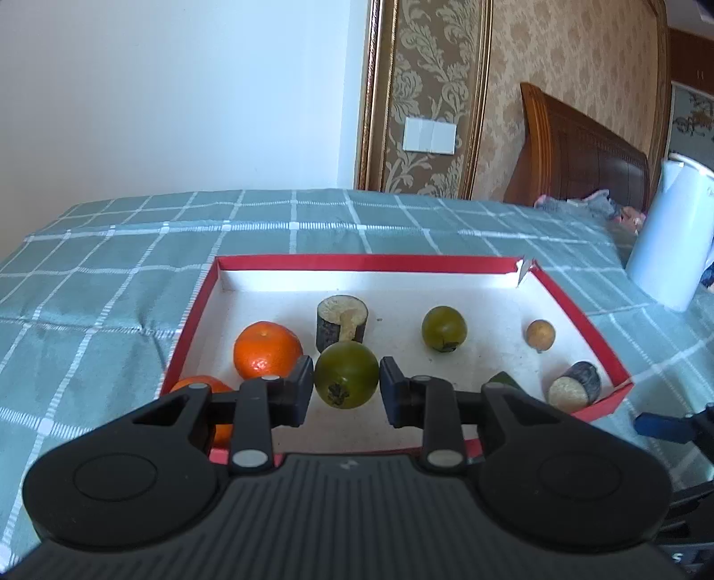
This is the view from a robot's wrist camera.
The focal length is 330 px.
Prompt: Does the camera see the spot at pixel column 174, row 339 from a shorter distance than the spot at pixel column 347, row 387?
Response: no

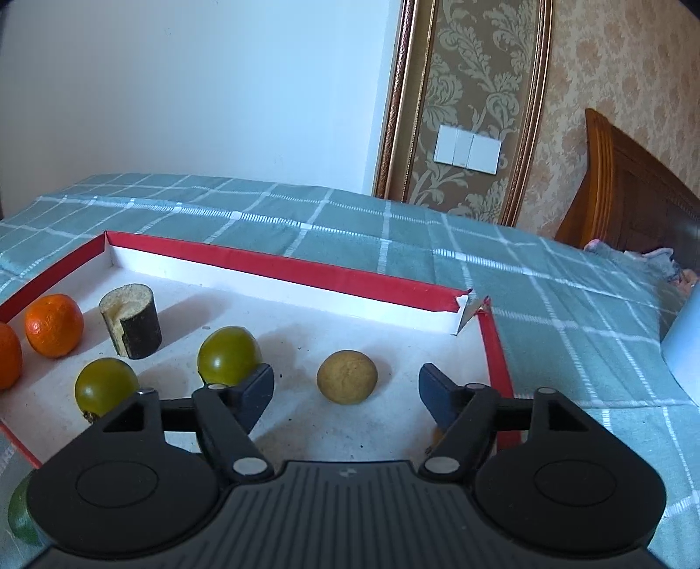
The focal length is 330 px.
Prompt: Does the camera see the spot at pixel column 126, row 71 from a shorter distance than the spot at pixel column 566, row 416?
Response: no

